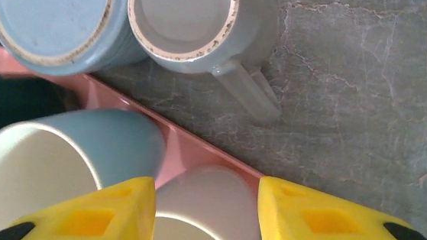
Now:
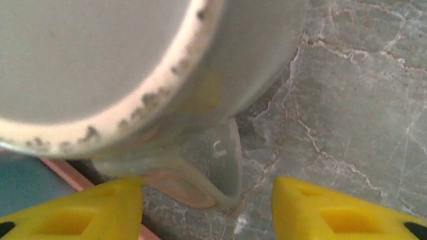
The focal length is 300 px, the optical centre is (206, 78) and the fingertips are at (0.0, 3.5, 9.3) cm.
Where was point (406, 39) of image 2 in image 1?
out of view
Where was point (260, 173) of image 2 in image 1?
[279, 93]
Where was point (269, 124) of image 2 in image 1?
[279, 60]
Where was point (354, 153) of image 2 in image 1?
[333, 66]
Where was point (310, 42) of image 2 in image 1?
[293, 6]
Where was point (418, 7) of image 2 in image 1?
out of view
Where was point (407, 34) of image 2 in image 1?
out of view
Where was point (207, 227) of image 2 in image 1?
[252, 140]
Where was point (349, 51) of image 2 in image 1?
[316, 6]
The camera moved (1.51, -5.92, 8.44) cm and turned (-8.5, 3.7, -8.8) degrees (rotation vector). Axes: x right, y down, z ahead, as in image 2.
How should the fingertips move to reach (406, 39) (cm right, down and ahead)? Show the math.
In image 1: out of view, so can't triangulate
Depth by eye ≈ 11.8 cm
Right of the camera = (x - centre x) · depth / focal length = (406 - 206) · 11.8 / 300 = 7.9 cm
Down from the camera = (y - centre y) · depth / focal length = (39 - 78) · 11.8 / 300 = -1.5 cm
Offset = (right, down, depth) - fingertips = (7.9, -1.5, 11.8) - (0.0, 3.5, 9.3) = (7.9, -5.0, 2.5) cm
Between the fingers? no
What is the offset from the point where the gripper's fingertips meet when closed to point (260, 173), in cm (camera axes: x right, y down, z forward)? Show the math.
In image 1: (279, 93)
Lens distortion: small
With the camera's turn undone = (279, 93) rotated by (8.5, -3.7, 8.8) degrees = (259, 58)
Parallax in y = 58 - 173 = -115 px
Pixels from centre = 58 - 78 = -20 px
Depth = (focal length · move down - pixels from centre · move ahead) / parallax = (300 · (-5.92) - (-20) · 8.44) / (-115) = (-1776 - (-168.8)) / (-115) = -1607.2 / (-115) = 14.0 cm
Right of the camera = (x - centre x) · depth / focal length = (260 - 206) · 14.0 / 300 = 2.5 cm
Down from the camera = (y - centre y) · depth / focal length = (173 - 78) · 14.0 / 300 = 4.4 cm
Offset = (right, down, depth) - fingertips = (2.5, 4.4, 14.0) - (0.0, 3.5, 9.3) = (2.5, 0.9, 4.7) cm
Between the fingers? no
